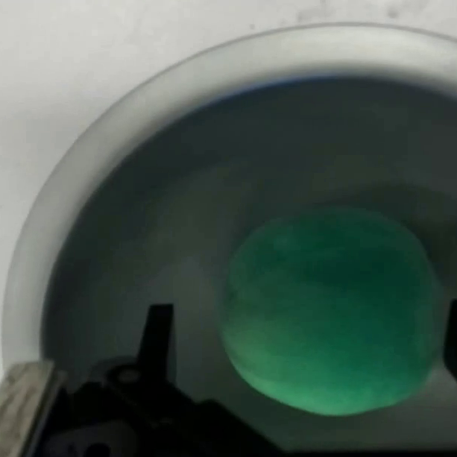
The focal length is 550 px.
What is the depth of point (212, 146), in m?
0.139
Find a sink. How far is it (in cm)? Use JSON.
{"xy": [351, 48], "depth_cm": 12.9}
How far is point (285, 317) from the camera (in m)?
0.134
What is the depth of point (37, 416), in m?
0.102
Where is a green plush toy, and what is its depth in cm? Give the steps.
Pixel: (332, 309)
Opposite edges: (223, 304), (445, 318)
Size in pixels = √((445 - 223)² + (318 - 304)²) = 222 px
Actual size ≈ 5.7 cm
Depth = focal length · actual size / size in pixels = 550 · 5.7 / 222 = 14.1 cm
